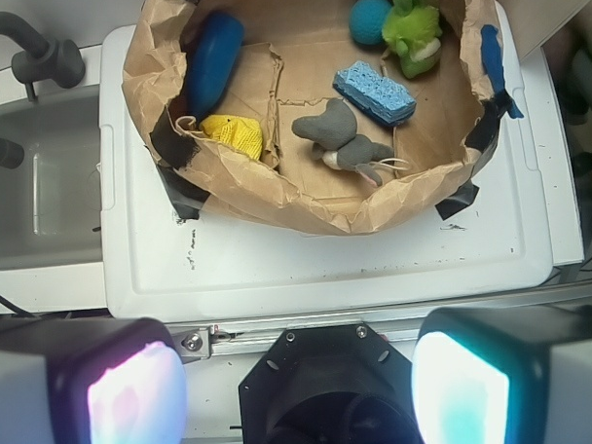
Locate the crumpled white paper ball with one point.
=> can't see any crumpled white paper ball
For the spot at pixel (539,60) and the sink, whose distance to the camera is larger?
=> the sink
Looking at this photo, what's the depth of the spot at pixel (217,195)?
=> 18.4 cm
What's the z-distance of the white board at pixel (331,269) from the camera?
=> 27.5 cm
